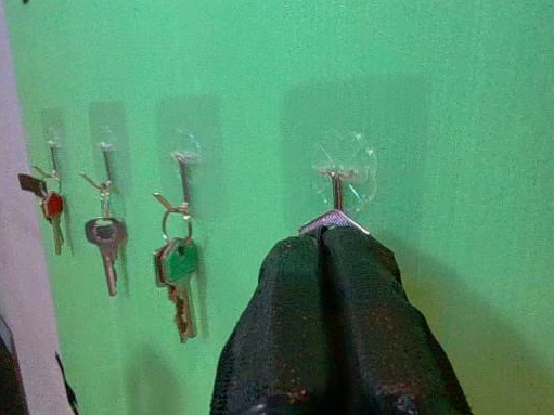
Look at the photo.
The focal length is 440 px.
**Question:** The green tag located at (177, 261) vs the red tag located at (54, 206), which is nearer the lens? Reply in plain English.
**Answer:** The green tag is closer to the camera.

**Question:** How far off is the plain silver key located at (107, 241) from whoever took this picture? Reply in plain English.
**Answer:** 25.0 cm from the camera.

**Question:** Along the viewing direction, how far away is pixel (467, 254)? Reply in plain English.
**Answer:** Approximately 10.3 cm.

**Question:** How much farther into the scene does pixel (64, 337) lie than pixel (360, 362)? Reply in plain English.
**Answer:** The gap is 35.5 cm.

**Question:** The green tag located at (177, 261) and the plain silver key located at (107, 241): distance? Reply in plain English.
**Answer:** 8.5 cm or so.

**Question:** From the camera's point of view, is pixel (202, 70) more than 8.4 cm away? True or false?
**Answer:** true

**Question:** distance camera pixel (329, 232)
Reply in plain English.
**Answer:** I'd say 10.3 cm.

